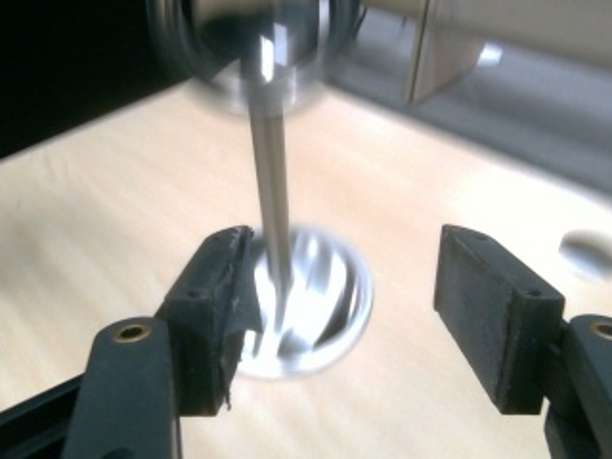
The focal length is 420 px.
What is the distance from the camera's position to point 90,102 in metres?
1.045

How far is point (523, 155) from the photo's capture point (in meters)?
1.453

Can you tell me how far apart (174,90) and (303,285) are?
1.228 feet

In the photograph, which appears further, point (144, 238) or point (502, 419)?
point (144, 238)

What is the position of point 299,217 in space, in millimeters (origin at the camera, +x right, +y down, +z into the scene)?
(-6, -12, 399)

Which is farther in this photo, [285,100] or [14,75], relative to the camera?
[14,75]

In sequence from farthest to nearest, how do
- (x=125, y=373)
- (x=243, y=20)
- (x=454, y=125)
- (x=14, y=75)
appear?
(x=454, y=125) > (x=14, y=75) > (x=243, y=20) > (x=125, y=373)

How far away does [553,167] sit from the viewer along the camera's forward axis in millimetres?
1404

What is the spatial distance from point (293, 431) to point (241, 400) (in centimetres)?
4.0

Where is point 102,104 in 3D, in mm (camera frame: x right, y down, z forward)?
(-525, -323, 1068)

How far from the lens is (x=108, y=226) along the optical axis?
1.294ft

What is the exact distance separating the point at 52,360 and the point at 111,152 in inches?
10.22

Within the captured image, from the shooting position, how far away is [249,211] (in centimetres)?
40.6

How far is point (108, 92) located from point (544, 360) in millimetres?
1195

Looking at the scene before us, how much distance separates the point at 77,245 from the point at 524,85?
6.376 feet

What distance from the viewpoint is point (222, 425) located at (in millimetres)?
268

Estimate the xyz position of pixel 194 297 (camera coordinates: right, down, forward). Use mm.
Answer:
(-19, 11, 70)

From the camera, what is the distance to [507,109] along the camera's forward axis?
5.455 ft

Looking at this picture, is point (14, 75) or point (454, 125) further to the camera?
point (454, 125)

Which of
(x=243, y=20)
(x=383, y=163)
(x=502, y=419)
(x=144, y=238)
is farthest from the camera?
(x=383, y=163)

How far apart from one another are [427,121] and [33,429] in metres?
1.706

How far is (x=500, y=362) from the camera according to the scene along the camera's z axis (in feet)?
0.248

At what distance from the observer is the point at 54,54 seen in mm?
932
